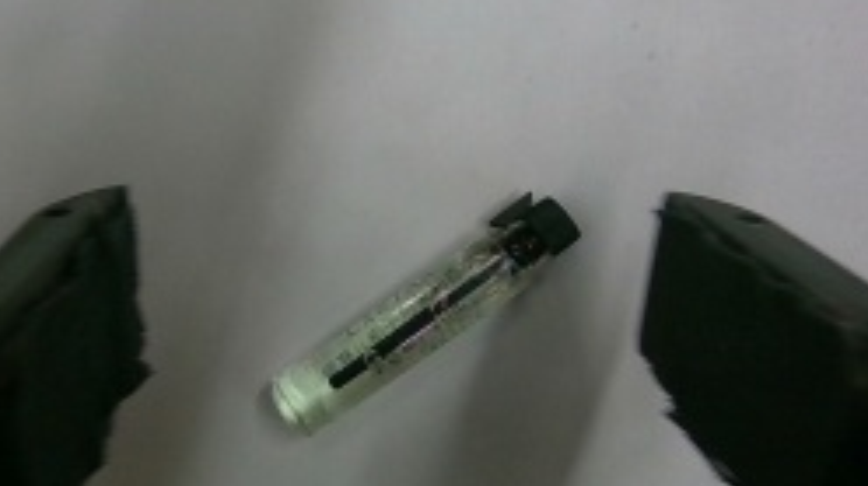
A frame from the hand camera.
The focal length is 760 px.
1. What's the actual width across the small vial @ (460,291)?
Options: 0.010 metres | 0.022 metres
0.010 metres
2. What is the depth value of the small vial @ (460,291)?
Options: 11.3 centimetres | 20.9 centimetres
11.3 centimetres
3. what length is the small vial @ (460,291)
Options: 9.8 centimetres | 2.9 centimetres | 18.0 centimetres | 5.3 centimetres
5.3 centimetres
